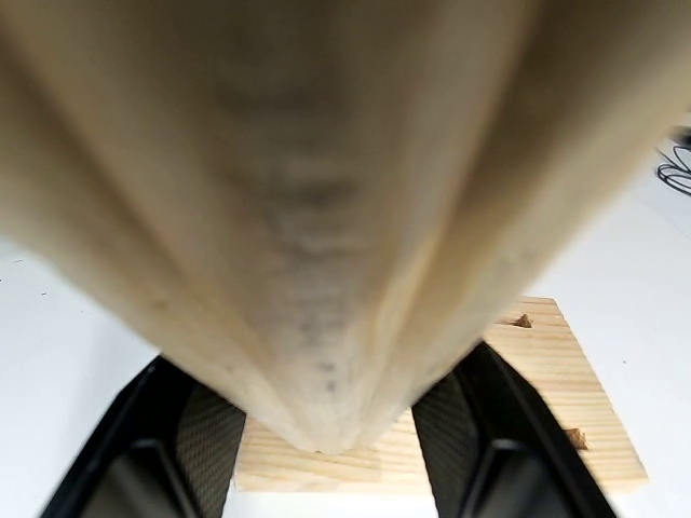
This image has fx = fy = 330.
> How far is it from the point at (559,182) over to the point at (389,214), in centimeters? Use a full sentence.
The point at (559,182) and the point at (389,214) are 3.4 cm apart.
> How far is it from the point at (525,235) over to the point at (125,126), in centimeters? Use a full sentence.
The point at (525,235) and the point at (125,126) are 7.7 cm apart.
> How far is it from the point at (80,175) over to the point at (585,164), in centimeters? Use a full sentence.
The point at (80,175) and the point at (585,164) are 10.1 cm apart.
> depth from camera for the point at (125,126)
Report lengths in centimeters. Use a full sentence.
The image puts the point at (125,126) at a depth of 6.0 cm.
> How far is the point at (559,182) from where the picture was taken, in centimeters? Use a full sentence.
The depth of the point at (559,182) is 6.1 cm.
